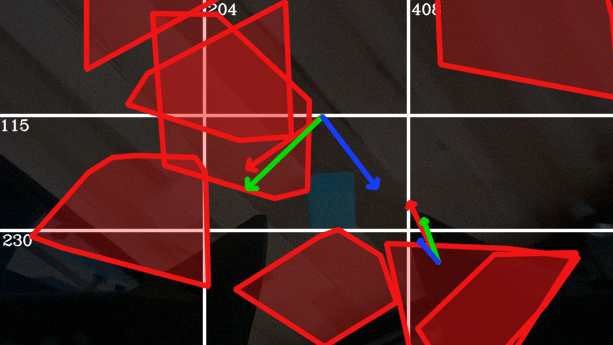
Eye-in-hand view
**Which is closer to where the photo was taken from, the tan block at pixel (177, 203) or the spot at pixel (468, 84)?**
the spot at pixel (468, 84)

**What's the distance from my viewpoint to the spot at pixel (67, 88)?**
about 8.3 in

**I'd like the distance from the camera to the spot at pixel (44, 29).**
about 7.7 in

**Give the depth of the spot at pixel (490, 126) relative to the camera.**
about 7.5 in

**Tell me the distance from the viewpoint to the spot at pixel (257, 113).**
about 8.0 in

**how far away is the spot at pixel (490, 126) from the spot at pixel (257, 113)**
about 5.8 in

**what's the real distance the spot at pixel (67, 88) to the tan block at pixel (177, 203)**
about 4.3 in

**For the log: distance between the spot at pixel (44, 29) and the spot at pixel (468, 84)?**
about 10.4 in

